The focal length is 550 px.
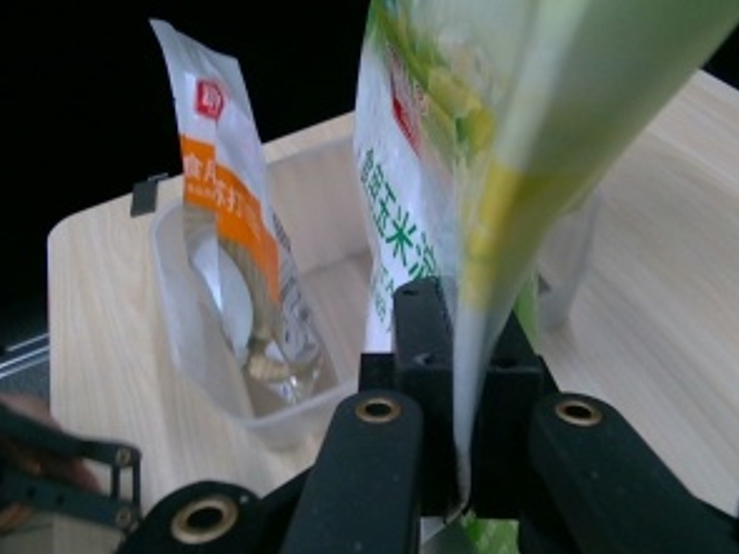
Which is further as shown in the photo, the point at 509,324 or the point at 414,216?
the point at 414,216

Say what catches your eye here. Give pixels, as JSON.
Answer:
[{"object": "clear tray", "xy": [224, 382]}]

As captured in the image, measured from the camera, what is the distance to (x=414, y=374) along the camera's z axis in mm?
76

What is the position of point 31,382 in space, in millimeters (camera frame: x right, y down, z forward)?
(-714, 223, 1172)

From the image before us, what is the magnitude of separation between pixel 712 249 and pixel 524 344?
354mm

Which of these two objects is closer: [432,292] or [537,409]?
[537,409]

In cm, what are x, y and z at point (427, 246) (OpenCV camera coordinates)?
(1.2, -0.6, 11.2)

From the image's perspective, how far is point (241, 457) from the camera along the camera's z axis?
322 millimetres

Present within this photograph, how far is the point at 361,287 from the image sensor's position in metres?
0.388

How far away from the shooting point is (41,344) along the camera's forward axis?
1.231 m

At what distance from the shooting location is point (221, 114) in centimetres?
27.8

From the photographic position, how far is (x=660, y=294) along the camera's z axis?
0.346 metres

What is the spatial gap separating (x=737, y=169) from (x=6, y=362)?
1.371 meters

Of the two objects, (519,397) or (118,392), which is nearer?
(519,397)

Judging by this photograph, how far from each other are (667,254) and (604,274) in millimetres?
47

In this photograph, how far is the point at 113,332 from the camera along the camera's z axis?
1.309ft

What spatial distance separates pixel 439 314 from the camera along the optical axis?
0.092 metres

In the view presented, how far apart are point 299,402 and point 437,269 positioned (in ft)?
0.660
